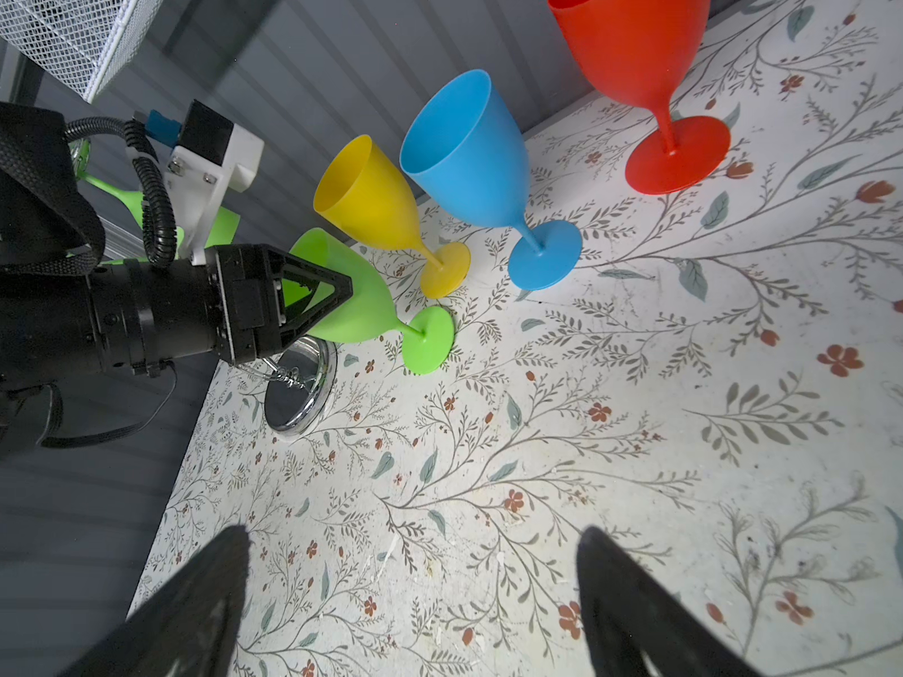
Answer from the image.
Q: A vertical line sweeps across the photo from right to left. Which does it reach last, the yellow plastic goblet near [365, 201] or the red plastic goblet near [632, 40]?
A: the yellow plastic goblet
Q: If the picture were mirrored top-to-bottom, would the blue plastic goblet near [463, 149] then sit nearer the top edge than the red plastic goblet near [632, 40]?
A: yes
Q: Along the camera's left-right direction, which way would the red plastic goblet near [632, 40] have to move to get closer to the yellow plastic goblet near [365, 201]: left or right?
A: left
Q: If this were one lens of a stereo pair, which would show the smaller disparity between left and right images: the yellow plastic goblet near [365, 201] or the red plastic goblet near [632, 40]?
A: the yellow plastic goblet
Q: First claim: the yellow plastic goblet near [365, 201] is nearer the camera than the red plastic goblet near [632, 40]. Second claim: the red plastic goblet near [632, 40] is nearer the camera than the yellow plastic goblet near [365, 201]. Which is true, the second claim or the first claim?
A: the second claim
